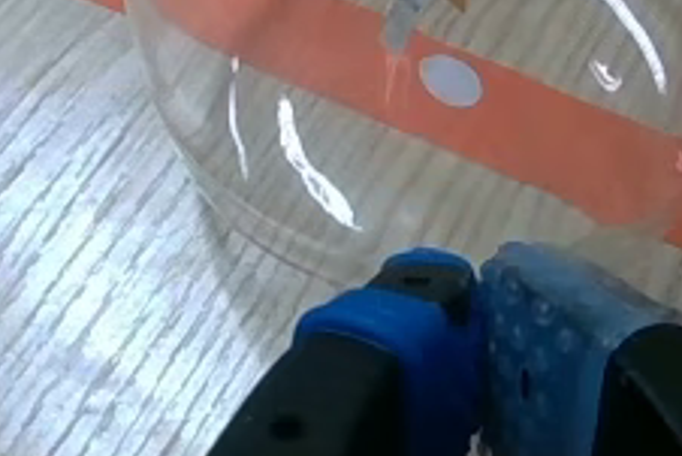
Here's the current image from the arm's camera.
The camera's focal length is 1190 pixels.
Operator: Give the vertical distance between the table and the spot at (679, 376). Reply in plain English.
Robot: It's 5.9 cm up.
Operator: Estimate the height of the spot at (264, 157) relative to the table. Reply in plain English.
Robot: Its height is 0.0 cm.
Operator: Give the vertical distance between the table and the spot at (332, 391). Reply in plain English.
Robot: Its height is 5.8 cm.
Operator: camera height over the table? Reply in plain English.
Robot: The camera is at 16.1 cm.
